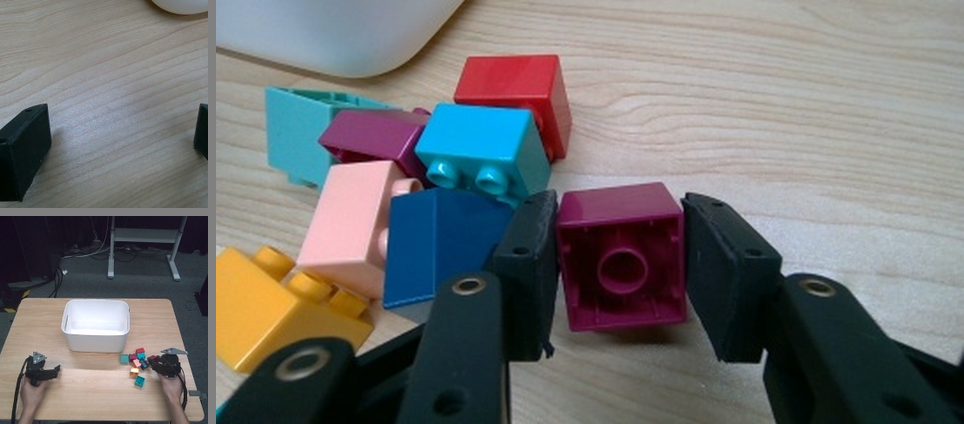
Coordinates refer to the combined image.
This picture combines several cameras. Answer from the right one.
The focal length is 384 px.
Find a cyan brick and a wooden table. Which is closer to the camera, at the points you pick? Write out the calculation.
Cyan brick: at (482, 150), depth ≈ 10.8 cm
Wooden table: at (832, 114), depth ≈ 14.0 cm
Depths: 10.8 < 14.0
Closer to the camera: cyan brick
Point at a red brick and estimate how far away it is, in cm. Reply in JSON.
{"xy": [516, 87], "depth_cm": 11.9}
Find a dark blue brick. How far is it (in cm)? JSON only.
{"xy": [437, 246], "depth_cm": 9.5}
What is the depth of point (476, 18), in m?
0.190
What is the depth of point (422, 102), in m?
0.165
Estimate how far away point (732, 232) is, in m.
0.078
